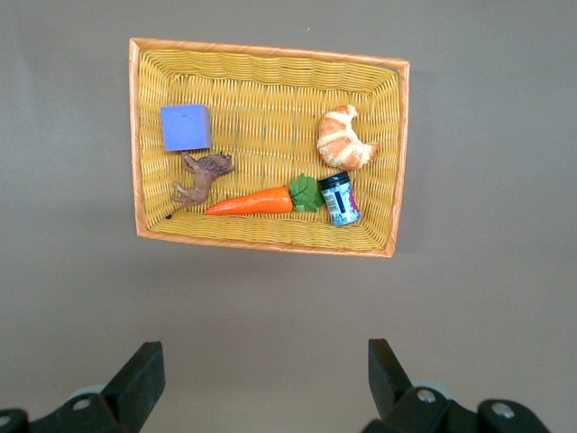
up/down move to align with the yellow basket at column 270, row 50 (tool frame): Up: 0.250 metres.
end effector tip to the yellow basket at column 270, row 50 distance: 0.420 metres.
